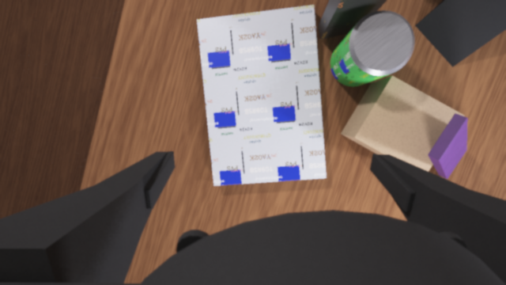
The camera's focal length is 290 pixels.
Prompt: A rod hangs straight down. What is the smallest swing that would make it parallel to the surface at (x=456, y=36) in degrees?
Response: 63 degrees.

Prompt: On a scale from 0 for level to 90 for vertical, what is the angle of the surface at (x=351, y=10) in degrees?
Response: 90 degrees.

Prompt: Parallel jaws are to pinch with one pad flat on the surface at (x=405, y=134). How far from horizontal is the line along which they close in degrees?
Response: 90 degrees.

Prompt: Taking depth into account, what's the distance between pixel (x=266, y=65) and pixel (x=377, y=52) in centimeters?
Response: 15.7 centimeters.

